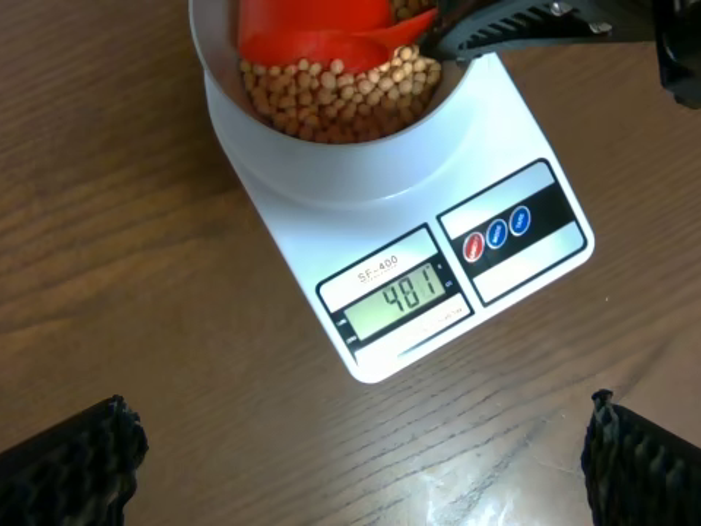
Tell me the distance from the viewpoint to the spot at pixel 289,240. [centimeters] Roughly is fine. Maybe 24 centimeters.
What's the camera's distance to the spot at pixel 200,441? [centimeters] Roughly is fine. Roughly 26 centimeters from the viewpoint.
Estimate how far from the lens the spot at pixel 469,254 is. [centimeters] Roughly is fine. The camera is 25 centimeters from the spot at pixel 469,254.
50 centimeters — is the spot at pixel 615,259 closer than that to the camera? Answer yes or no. Yes.
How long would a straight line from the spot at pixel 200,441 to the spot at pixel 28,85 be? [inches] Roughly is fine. I'd say 9 inches.
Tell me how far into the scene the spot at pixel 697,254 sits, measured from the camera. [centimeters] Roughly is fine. About 27 centimeters from the camera.
